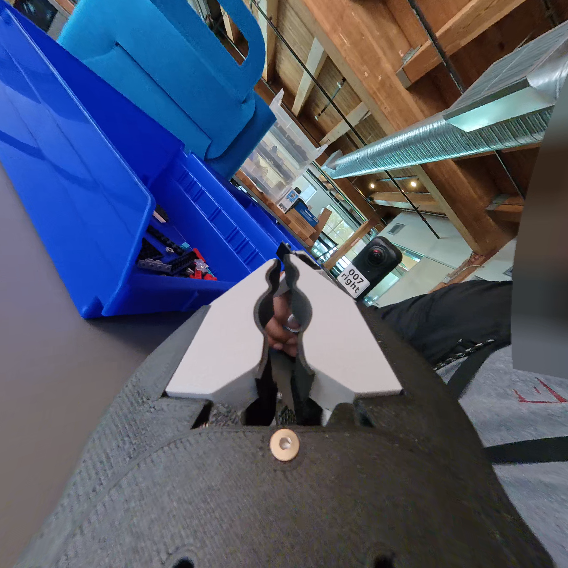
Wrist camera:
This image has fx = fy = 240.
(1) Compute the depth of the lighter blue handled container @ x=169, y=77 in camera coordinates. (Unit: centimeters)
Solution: 40.7 centimeters
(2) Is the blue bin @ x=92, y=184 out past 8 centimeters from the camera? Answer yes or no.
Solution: yes
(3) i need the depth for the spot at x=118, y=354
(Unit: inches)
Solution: 6.4 inches
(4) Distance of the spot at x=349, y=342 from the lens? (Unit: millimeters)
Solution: 79 millimeters
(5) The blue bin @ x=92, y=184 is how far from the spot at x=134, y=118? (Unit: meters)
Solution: 0.253 meters
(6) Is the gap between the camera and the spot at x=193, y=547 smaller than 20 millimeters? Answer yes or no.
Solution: no
